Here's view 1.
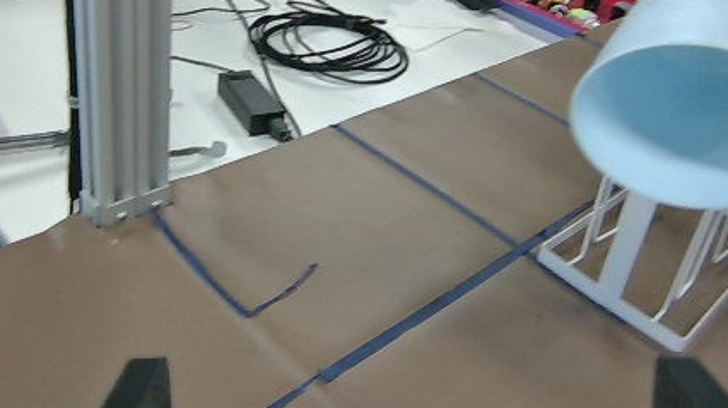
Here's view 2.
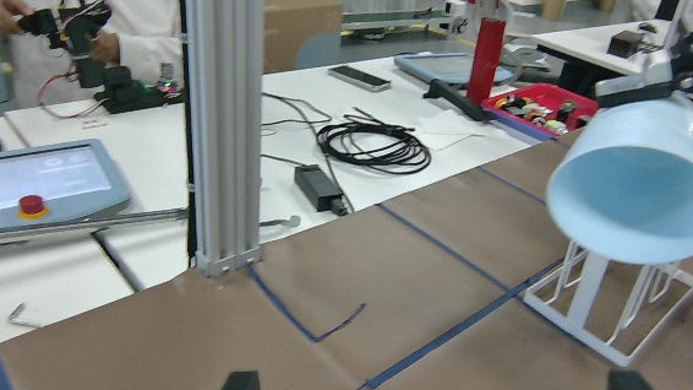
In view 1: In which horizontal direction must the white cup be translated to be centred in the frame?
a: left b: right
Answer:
a
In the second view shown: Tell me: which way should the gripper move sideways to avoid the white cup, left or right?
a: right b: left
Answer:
b
